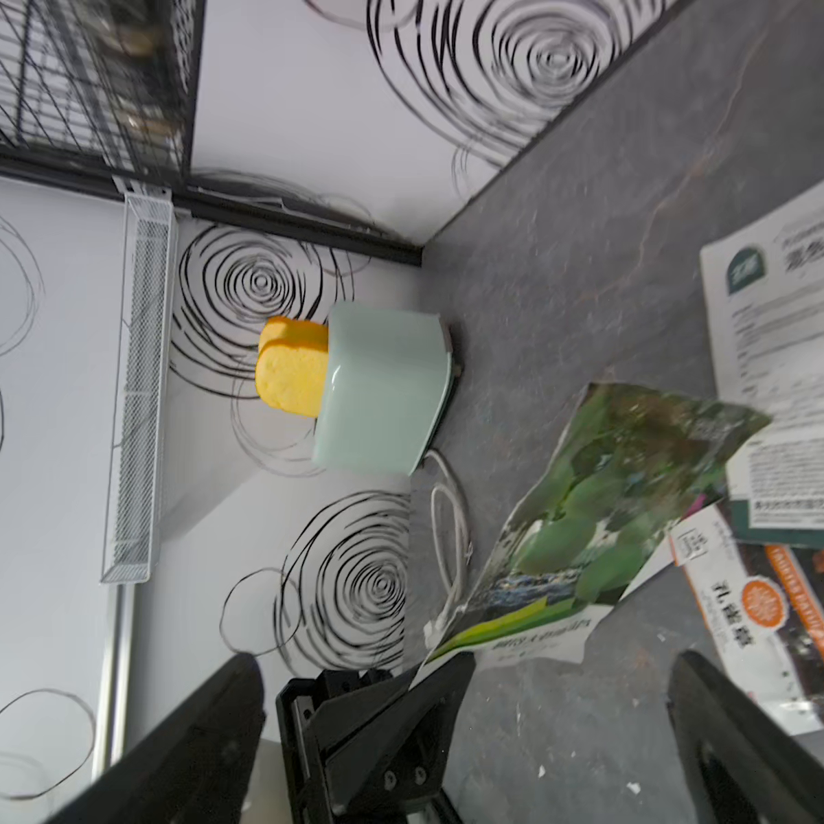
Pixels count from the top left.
Is the tool tip left of the green packet at [645, 448]? (yes/no)
yes
How deep is the green packet at [645, 448] relative to the fingertips, in the gripper's pointing direction? Round it.
I'd say 9 centimeters.
